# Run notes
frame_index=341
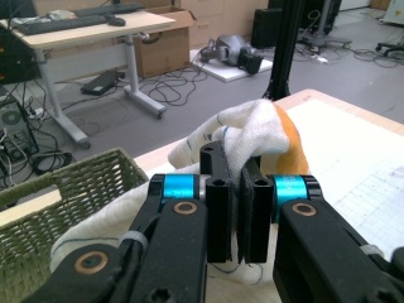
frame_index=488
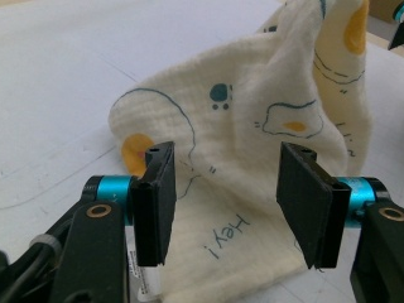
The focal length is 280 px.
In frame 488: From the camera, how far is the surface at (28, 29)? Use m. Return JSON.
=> {"estimate_m": 0.26}
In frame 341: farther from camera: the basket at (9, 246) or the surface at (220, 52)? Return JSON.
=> {"estimate": "surface at (220, 52)"}
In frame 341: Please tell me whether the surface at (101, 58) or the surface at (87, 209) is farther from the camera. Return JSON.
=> {"estimate": "surface at (101, 58)"}
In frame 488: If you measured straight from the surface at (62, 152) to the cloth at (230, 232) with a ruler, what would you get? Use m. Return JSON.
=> {"estimate_m": 0.12}
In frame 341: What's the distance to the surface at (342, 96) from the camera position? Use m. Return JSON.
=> {"estimate_m": 2.28}
